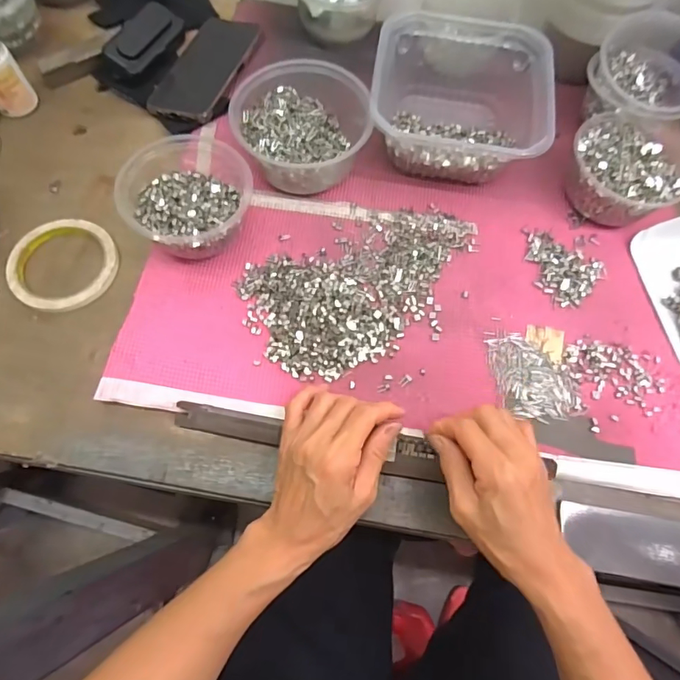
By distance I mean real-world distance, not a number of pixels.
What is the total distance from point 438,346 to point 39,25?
590 millimetres

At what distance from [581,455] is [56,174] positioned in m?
0.581

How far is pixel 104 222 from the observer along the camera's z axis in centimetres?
46.8

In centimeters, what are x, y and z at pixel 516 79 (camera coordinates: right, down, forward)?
(18.7, -27.5, 49.5)

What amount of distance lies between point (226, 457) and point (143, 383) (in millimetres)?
95

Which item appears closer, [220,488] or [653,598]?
[220,488]

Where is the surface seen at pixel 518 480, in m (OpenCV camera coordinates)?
(0.118, 0.092, 0.308)

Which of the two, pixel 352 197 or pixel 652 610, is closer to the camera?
pixel 352 197

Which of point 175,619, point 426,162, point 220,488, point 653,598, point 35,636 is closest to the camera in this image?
point 175,619

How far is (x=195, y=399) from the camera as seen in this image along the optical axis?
397 millimetres

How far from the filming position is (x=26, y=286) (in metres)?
0.438

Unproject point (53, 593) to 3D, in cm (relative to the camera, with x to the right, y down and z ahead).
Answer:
(-33.5, 29.6, 54.7)

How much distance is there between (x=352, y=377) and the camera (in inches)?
16.26

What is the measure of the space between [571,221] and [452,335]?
0.623 ft

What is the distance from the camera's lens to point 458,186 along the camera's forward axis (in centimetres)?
49.6

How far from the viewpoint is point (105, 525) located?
84.7 centimetres

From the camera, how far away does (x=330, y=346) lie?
16.39 inches

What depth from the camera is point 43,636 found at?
53.1 cm

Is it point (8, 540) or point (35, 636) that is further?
point (8, 540)

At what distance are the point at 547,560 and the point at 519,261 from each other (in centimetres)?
27.8

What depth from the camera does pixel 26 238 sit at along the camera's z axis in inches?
17.64

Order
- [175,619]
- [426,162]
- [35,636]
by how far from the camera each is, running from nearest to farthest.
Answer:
[175,619] → [426,162] → [35,636]

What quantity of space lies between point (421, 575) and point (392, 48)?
0.938 meters
